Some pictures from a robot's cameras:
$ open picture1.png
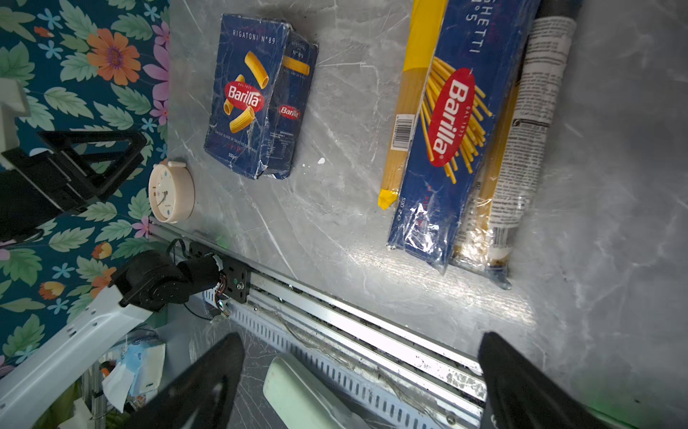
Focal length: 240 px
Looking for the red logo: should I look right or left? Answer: Right
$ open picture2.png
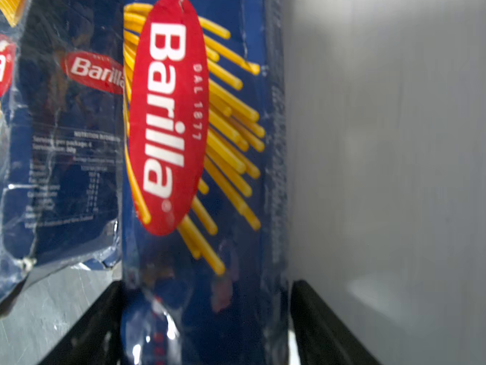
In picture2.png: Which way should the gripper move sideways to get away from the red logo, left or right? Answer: Right
